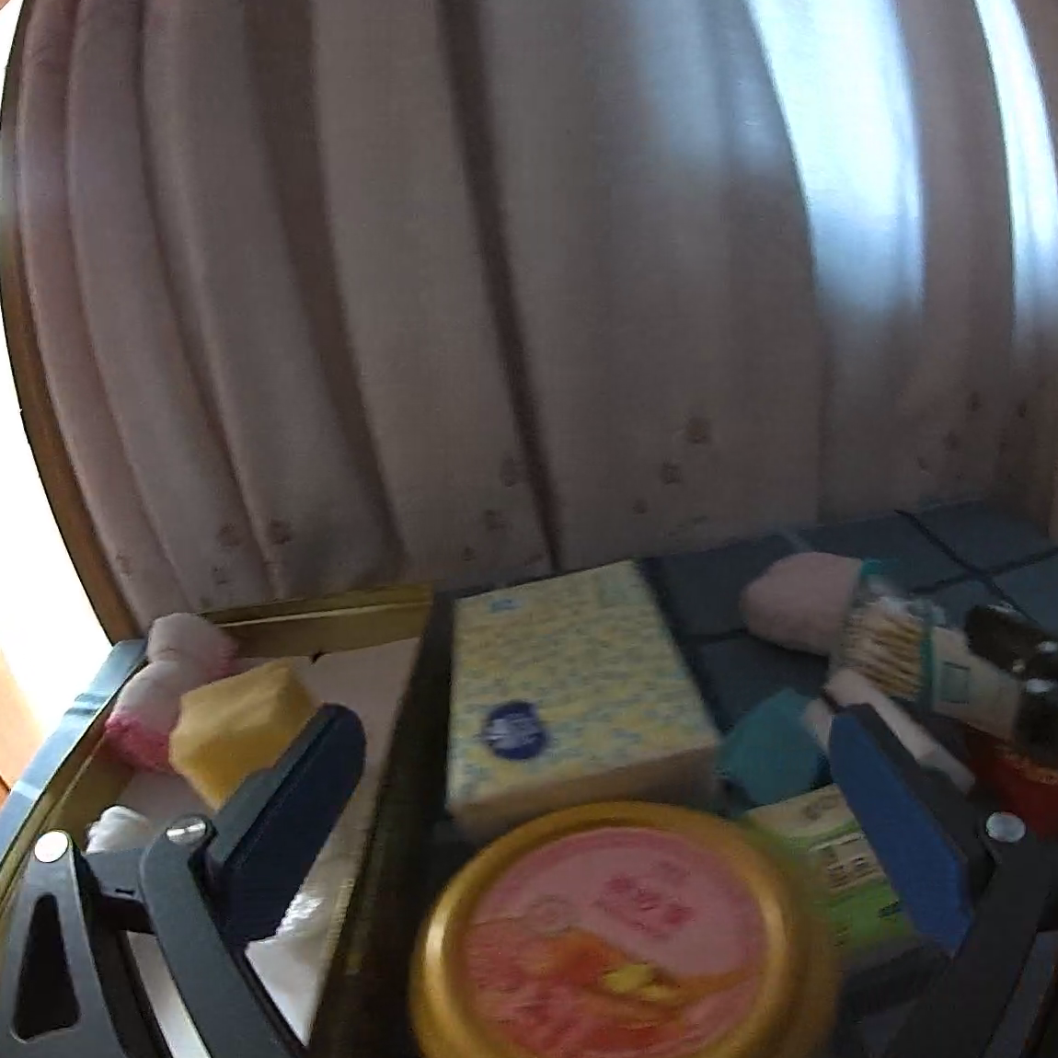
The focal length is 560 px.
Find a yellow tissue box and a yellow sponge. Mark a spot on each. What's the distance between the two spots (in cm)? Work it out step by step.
Yellow tissue box: pixel (566, 684), depth: about 20.2 cm
Yellow sponge: pixel (239, 726), depth: about 17.3 cm
Difference across the image: about 12.4 cm
Depth difference = 20.2 - 17.3 = 2.9 cm
Distance = sqrt(difference across the image^2 + depth difference^2) = sqrt(12.4^2 + 2.9^2) = 12.7 cm
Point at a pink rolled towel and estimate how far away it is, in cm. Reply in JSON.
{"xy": [170, 675], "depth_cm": 23.4}
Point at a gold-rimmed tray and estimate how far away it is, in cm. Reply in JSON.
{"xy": [327, 615], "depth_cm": 29.8}
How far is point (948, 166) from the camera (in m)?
0.266
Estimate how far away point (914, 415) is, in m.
0.372
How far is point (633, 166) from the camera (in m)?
0.268
